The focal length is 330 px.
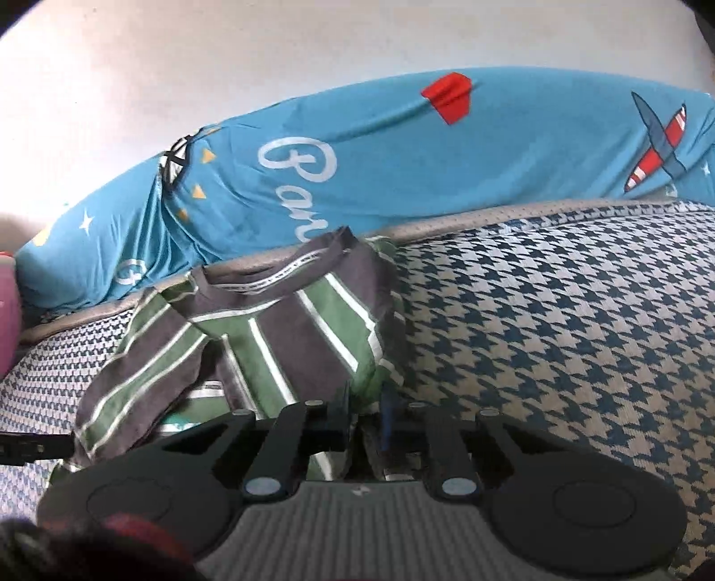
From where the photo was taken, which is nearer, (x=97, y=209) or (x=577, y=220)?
(x=577, y=220)

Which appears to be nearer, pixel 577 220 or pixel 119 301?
pixel 577 220

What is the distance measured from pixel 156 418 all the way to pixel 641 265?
42.9 cm

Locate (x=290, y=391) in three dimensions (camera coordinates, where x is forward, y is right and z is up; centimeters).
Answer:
(21.4, -4.6, -5.1)

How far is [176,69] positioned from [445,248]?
0.435 metres

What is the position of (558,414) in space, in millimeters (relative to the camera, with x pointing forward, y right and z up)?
(159, 112, -57)

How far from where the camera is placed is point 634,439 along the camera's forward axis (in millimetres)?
129

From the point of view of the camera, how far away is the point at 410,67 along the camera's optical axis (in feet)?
1.070

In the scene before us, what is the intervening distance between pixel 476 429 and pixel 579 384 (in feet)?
0.442

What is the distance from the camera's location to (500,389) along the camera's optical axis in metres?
0.184

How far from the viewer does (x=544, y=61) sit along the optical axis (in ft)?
0.958

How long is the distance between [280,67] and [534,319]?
15.88 inches

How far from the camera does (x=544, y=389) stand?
0.571 ft

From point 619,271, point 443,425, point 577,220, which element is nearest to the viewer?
point 443,425

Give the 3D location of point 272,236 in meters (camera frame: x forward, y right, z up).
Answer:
(0.357, -0.098, 0.085)

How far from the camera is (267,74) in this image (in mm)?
336

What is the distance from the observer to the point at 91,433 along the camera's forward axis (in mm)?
219

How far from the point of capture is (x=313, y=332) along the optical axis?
9.55 inches

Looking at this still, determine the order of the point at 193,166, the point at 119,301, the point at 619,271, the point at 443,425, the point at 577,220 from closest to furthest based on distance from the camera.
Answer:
the point at 443,425 → the point at 619,271 → the point at 577,220 → the point at 193,166 → the point at 119,301

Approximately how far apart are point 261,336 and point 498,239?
23.2 centimetres

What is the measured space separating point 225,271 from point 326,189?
0.465 ft

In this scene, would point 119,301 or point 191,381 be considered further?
point 119,301

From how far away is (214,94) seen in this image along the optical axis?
1.142 ft
